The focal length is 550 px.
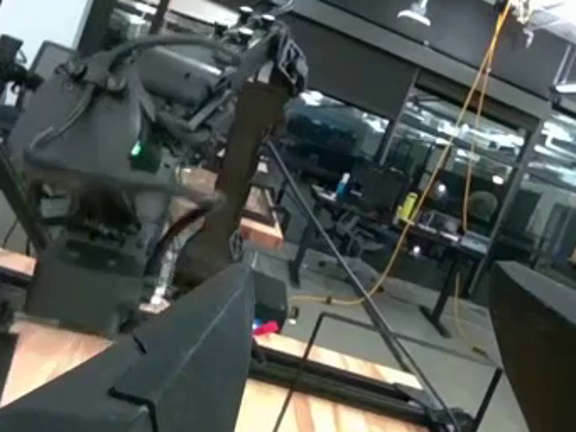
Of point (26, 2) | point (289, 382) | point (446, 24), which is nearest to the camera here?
point (289, 382)

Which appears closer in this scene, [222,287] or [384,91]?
[222,287]

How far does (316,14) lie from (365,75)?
2.040 ft

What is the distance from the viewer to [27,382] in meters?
0.584

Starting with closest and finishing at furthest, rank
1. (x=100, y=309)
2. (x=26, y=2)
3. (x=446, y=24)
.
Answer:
(x=100, y=309) → (x=26, y=2) → (x=446, y=24)

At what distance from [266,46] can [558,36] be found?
4.821 m

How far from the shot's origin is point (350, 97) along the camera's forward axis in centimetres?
440.5

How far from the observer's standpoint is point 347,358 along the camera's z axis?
0.967 m

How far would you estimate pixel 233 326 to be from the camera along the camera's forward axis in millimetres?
88

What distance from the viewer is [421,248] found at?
450.7 cm

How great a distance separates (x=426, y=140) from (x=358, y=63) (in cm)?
86.1

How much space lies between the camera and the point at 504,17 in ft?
13.787

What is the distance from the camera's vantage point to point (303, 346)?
94.6 cm

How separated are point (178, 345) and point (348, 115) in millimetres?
4462

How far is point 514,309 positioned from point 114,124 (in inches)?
9.79

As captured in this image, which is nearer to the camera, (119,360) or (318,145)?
(119,360)

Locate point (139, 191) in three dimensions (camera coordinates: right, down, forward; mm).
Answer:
(-81, -14, 310)

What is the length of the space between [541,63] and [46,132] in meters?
4.955

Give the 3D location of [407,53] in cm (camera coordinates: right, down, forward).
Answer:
(100.1, -135.4, 440.2)

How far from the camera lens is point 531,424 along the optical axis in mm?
86

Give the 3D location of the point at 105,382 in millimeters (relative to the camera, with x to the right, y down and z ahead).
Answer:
(-20, 19, 64)

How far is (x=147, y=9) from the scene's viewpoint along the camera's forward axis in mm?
3887
